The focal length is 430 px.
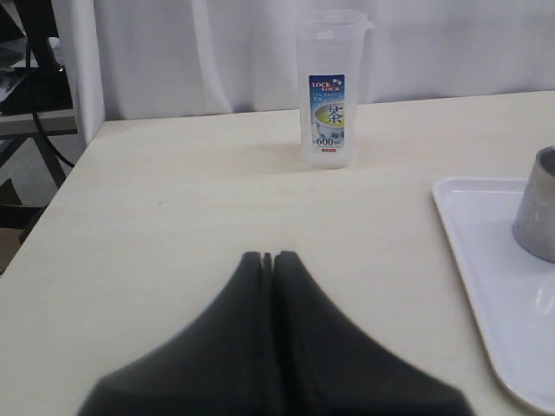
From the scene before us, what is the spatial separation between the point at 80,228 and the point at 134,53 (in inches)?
11.38

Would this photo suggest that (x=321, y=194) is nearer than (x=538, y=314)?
No

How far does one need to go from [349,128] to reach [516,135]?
24.2cm

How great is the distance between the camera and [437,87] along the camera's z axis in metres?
0.677

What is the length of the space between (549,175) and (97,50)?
568mm

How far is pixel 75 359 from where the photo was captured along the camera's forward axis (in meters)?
0.322

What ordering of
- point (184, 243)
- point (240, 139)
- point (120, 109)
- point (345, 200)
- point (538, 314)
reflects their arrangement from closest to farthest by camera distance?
point (538, 314)
point (184, 243)
point (345, 200)
point (240, 139)
point (120, 109)

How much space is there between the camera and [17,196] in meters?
1.512

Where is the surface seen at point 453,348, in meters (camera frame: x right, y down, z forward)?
(0.128, 0.116, 0.311)

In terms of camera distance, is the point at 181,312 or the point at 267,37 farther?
the point at 267,37

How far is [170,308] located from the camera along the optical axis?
1.169 ft

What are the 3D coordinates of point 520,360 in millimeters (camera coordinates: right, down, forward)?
(171, 120, 300)

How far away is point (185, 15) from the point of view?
587 mm

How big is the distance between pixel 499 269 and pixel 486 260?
1.3 cm

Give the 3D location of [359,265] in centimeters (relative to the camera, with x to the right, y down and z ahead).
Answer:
(7.5, 6.9, 38.5)

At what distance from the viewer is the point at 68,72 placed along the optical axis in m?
0.598

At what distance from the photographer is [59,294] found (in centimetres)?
37.7

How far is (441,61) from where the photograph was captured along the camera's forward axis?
65.4cm

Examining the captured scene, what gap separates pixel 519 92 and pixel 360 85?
10.09 inches

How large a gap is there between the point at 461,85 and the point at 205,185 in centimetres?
44.0

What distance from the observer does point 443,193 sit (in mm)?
465

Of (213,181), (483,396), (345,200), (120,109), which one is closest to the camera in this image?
(483,396)

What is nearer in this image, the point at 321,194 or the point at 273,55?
the point at 321,194
